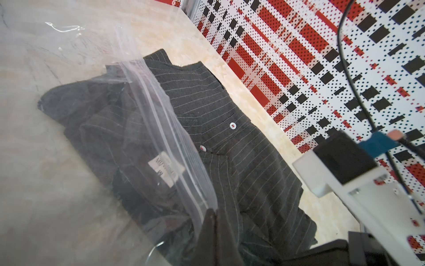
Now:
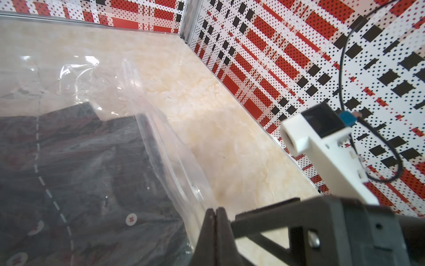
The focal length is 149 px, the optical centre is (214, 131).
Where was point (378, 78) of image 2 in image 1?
[403, 66]
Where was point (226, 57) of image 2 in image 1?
[233, 38]
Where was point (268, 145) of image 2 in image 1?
[277, 135]
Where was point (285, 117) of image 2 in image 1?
[295, 106]
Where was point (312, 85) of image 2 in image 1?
[328, 72]
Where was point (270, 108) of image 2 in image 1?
[278, 96]
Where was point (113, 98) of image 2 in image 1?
[106, 61]
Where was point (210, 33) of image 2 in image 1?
[216, 10]
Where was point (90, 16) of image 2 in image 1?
out of view
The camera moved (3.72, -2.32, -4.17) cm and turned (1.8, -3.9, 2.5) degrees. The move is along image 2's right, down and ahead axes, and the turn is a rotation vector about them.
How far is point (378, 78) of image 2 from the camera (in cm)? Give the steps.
Match in image 1: (403, 66)
Lens distortion: small
With the camera's turn undone = (403, 66) rotated by (-1.8, 3.9, -2.5) degrees = (425, 57)
Disparity in x = 425 - 378 = 47 px
Pixels from centre = 425 - 214 = 211 px
Depth = (focal length * move right - pixels from centre * move ahead) / disparity = (149 * 3.72 - 211 * (-4.17)) / 47 = (554.28 - (-879.87)) / 47 = 1434.15 / 47 = 30.5 cm
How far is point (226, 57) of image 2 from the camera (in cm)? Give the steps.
Match in image 1: (233, 38)
Lens distortion: small, but non-square pixels can throw off triangulation
Estimated depth ~ 50.5 cm
